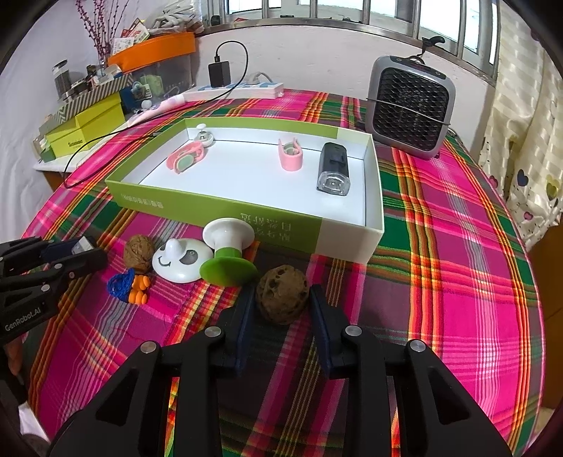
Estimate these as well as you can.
Estimate the camera's range to the brown walnut at (282, 294). (in centimeters) No need to be exact. Answer: 10
Quick check: how far is the grey fan heater at (410, 105) from the brown walnut at (282, 294)? (in centimeters) No need to be exact. Answer: 27
Camera distance of the grey fan heater at (410, 105)? (in centimeters) No need to be exact. Answer: 20
Does the brown walnut at (282, 294) fit in 4 cm of space side to side? Answer: yes
